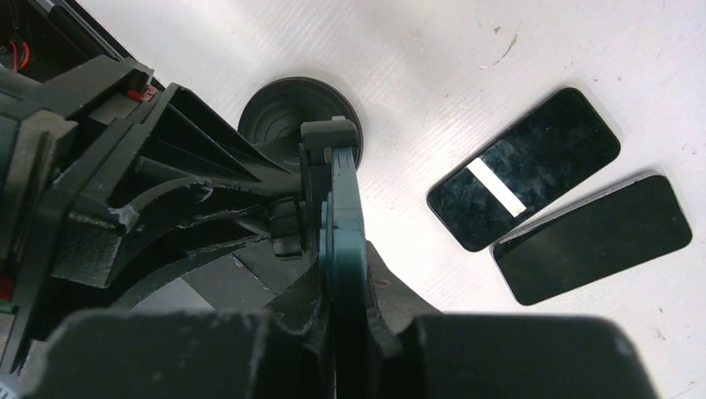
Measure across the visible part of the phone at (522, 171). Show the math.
Real size ≈ 7.0 cm
Edge pixels: (498, 139), (547, 204)
Apparent size = √((547 − 498)² + (204 − 139)²) = 81 px
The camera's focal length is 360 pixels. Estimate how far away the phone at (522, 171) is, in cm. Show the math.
Distance = focal length × real size / apparent size = 360 × 7.0 / 81 = 31.1 cm
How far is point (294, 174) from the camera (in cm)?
19.9
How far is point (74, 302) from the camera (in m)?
0.099
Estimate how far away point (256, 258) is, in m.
0.365
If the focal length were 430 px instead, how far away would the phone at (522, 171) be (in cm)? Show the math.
Distance = focal length × real size / apparent size = 430 × 7.0 / 81 = 37.2 cm
